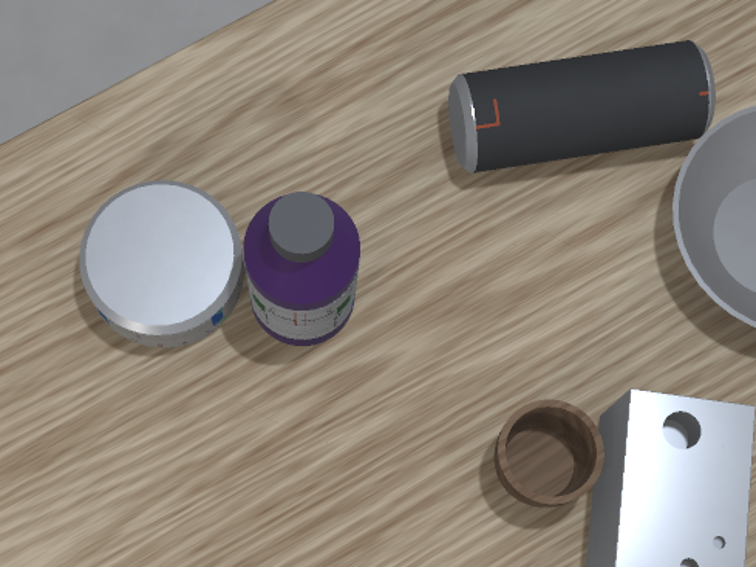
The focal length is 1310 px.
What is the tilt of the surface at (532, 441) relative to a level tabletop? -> roughly 0 degrees
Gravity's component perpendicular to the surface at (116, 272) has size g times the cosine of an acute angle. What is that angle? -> roughly 0 degrees
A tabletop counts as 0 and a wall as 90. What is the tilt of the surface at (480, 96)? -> roughly 7 degrees
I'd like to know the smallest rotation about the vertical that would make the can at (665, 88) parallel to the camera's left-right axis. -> roughly 10 degrees
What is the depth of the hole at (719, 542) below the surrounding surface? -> roughly 0.4 cm
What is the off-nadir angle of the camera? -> roughly 17 degrees
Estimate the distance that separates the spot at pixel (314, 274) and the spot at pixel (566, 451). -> roughly 17.6 cm
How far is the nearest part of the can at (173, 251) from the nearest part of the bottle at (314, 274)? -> roughly 0.4 cm
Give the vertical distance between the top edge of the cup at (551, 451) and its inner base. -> roughly 3.7 cm
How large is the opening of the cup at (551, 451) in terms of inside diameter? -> roughly 4.5 cm
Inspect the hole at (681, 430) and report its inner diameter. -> roughly 1.8 cm
